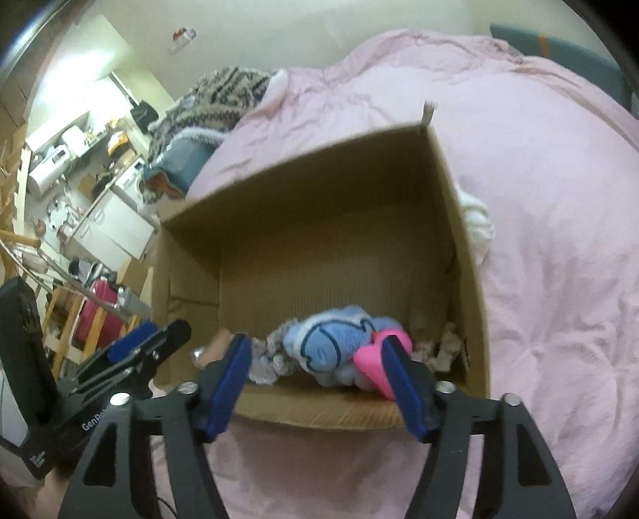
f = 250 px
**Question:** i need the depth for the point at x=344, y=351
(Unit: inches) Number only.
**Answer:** 7

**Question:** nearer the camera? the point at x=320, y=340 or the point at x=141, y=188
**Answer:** point at x=320, y=340

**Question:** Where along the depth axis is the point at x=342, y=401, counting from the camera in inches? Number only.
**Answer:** 7

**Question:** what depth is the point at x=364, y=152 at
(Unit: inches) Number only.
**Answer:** 6

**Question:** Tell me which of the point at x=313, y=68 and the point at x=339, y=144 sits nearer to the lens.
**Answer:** point at x=339, y=144

